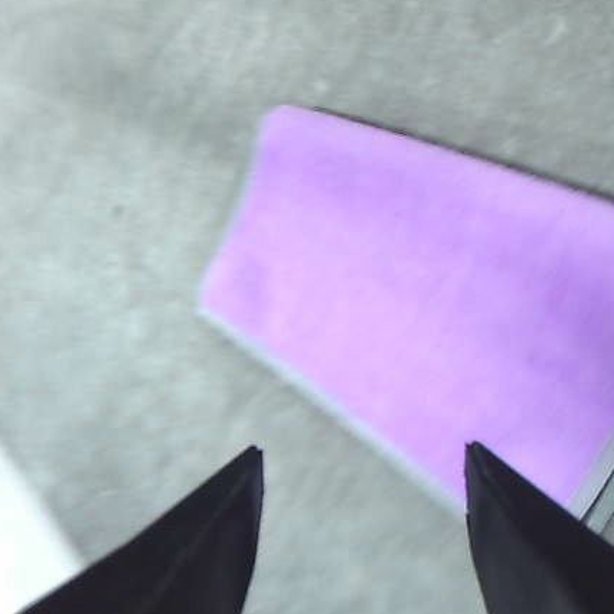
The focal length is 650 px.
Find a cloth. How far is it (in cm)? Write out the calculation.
Location: (456, 299)
Opposite edges: (404, 463), (512, 169)
Size in the image = √((512 - 404)² + (463 - 169)²) = 313 px
Real size ≈ 12.3 cm
Distance from the camera = focal length × real size / size in the image = 650 × 12.3 / 313 = 25.5 cm
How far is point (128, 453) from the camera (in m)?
0.37
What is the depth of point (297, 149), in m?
0.32
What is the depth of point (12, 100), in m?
0.61
